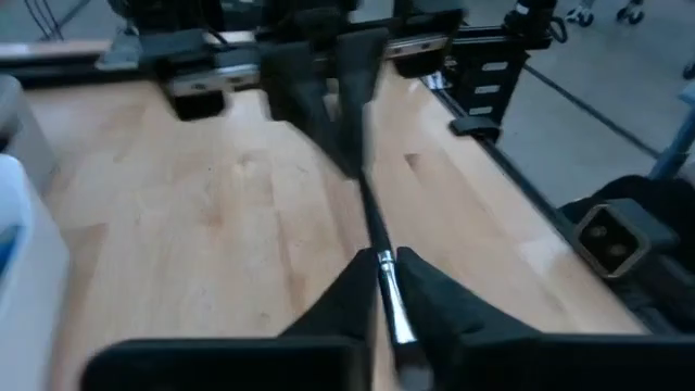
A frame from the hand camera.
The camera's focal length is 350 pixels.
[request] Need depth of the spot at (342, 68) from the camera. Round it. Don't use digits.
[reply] Eight inches.
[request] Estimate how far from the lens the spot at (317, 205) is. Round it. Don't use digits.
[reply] Thirteen inches.
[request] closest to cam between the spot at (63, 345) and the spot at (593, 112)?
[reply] The spot at (63, 345).
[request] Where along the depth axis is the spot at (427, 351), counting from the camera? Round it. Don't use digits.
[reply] Three inches.
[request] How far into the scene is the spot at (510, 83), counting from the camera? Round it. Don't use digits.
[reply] Twenty-five inches.
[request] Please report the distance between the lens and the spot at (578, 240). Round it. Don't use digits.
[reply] Eleven inches.
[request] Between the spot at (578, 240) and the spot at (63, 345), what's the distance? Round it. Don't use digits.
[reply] Fourteen inches.
